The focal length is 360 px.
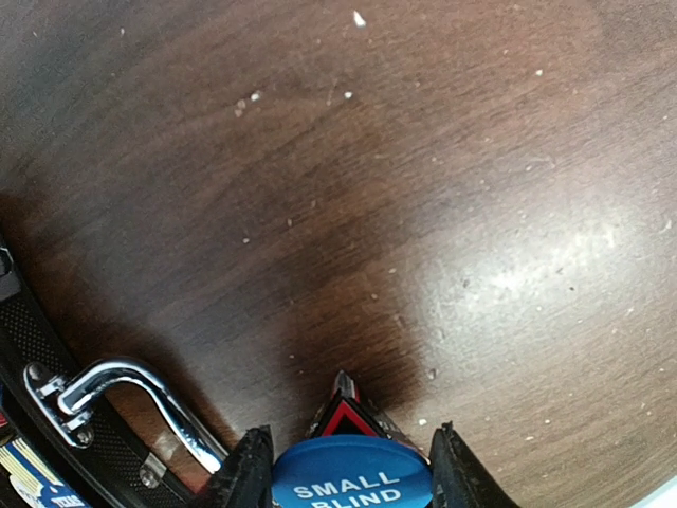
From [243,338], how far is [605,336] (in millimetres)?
125

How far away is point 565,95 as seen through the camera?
0.268ft

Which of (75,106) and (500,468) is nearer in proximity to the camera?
(75,106)

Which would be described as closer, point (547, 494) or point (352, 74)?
point (352, 74)

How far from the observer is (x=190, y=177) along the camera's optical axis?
91 millimetres

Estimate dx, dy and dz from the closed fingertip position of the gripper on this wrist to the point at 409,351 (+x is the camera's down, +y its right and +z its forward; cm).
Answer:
(-2.6, 1.8, 1.2)

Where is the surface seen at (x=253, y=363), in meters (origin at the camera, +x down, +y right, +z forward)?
(0.031, -0.030, 0.108)

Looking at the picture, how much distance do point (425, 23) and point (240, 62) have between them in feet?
0.165

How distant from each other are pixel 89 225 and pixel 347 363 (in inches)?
3.76

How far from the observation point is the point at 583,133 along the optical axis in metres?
0.085

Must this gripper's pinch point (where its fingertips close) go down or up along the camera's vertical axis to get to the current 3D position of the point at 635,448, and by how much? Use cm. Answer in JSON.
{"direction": "down", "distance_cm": 4.1}

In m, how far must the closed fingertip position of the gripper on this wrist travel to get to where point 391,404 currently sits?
0.023

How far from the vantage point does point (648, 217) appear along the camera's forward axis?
0.091 m

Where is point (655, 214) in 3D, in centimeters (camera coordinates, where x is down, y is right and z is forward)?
(-1.7, 10.6, 9.1)

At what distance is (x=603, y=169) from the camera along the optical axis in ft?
0.287

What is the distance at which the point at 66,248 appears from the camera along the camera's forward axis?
0.097 meters

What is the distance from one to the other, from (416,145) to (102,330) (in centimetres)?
12.1

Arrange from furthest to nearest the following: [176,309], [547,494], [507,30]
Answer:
[547,494] > [176,309] > [507,30]

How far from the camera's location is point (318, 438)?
0.086 meters

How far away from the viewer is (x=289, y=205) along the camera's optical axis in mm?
93

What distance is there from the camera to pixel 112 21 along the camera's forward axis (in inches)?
2.98

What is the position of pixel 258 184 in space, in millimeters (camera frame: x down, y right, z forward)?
(-21, -24, 91)

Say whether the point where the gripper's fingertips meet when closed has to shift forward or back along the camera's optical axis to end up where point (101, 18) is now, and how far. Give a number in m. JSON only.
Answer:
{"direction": "back", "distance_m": 0.019}

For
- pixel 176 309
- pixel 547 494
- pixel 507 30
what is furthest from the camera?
pixel 547 494

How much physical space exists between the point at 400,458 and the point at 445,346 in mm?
37

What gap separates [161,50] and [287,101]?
4.3 centimetres

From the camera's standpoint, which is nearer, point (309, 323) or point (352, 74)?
point (352, 74)
